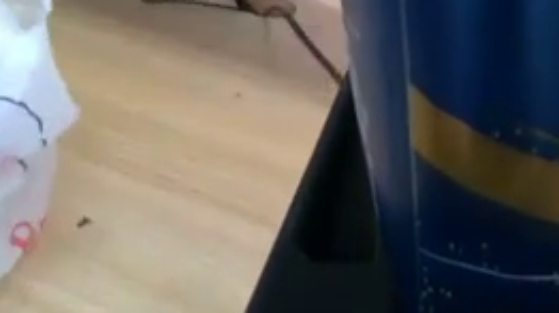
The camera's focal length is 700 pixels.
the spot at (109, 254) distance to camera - 32.7 cm.
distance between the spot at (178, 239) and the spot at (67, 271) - 4.7 cm.
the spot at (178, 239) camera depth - 33.8 cm.
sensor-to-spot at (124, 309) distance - 30.3 cm.
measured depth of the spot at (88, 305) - 30.4 cm.
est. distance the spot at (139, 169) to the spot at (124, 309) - 9.1 cm.
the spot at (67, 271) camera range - 31.7 cm.
